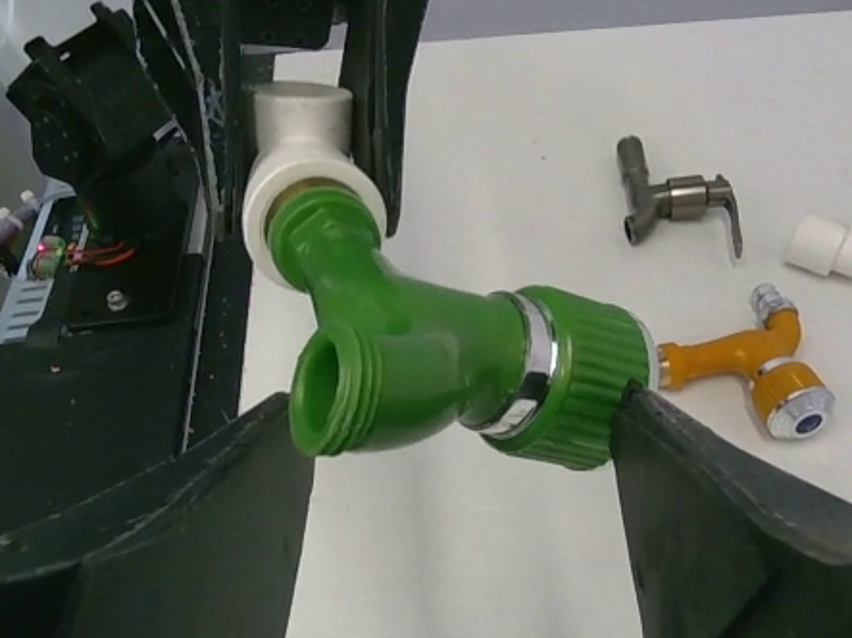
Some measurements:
If you cut the photo in half but wanted to keep the loose white elbow fitting, which half would you throw away, left or right? left
Would the green faucet at x=427, y=356 take up less of the picture if it were relocated to the dark grey faucet at x=668, y=200's position? yes
Which side of the photo is the loose white elbow fitting not on, right or left? left
A pointer held at the dark grey faucet at x=668, y=200 should indicate the green faucet at x=427, y=356. Which way in the image does it aim horizontally, left or right? left
If the camera were level and pointing due north, would the dark grey faucet at x=668, y=200 be toward the west or east? east
If the orange faucet at x=758, y=375 were slid sideways to the farther side edge of the photo, which edge would it reach, right or left? left
